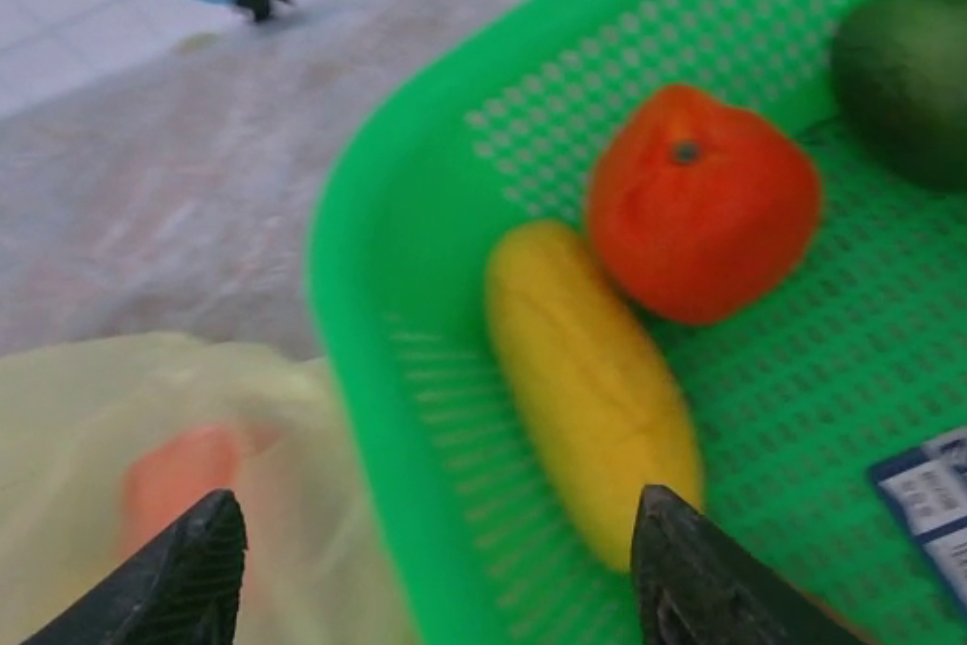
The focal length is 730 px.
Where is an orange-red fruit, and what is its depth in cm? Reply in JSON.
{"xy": [701, 202], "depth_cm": 21.3}
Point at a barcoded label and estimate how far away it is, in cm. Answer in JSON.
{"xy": [956, 532], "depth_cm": 20.4}
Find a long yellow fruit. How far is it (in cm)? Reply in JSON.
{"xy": [591, 394], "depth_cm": 21.8}
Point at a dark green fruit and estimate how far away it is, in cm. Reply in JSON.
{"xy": [928, 75], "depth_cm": 21.2}
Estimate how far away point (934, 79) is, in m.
0.211
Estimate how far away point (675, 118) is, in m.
0.225
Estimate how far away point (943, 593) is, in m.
0.200
